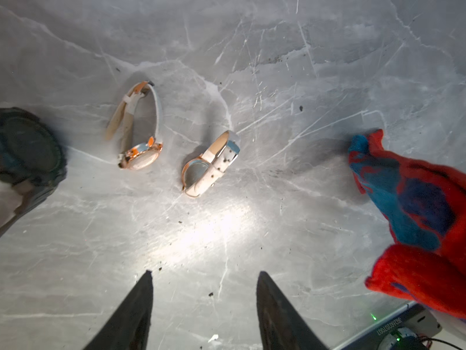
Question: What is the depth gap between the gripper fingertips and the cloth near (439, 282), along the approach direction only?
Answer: 1.1 cm from the fingertips.

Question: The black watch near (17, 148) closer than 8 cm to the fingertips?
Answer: no

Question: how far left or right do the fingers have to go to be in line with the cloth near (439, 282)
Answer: 13.3 cm to the right or so.

